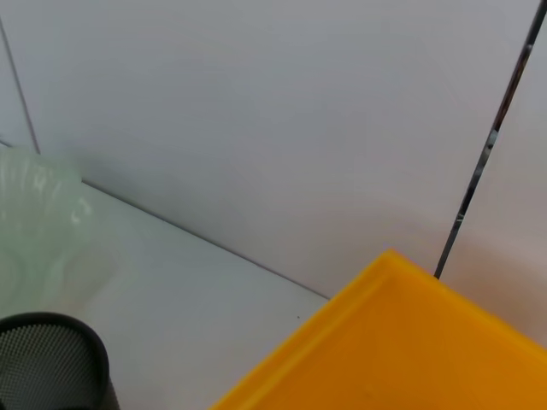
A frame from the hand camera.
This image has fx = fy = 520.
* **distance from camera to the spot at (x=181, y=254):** 442 mm
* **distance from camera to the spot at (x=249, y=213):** 408 mm
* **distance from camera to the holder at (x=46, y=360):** 279 mm
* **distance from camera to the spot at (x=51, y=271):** 419 mm
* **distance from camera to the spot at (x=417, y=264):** 350 mm
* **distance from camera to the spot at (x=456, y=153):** 289 mm
